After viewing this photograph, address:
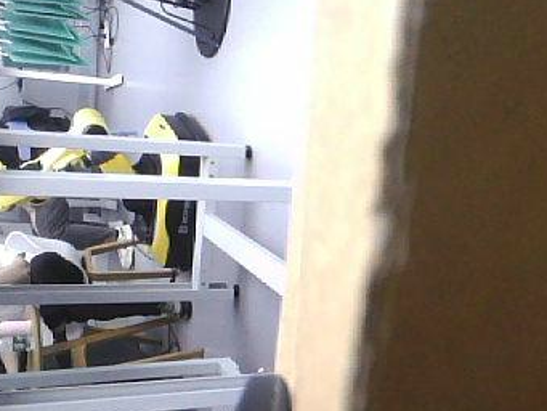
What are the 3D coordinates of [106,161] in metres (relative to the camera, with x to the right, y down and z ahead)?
(-0.733, -0.194, 3.514)

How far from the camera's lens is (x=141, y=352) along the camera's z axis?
11.497 feet

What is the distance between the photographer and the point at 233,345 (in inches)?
114.49

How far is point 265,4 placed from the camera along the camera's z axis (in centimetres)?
292.9

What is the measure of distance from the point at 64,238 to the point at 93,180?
197.0cm

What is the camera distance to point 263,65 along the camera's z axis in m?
2.92

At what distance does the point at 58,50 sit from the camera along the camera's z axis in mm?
3480

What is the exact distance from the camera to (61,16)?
3407 mm

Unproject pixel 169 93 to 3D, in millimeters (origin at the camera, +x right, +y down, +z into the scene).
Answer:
(-527, -565, 4043)

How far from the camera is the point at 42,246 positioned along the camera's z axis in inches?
142.43

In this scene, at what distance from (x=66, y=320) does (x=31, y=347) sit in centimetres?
20.6

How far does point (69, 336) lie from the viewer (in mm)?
3453

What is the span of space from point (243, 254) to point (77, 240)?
1.38 metres

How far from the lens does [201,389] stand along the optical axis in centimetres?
202.1

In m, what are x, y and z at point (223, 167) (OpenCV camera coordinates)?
(-0.200, -0.152, 3.207)
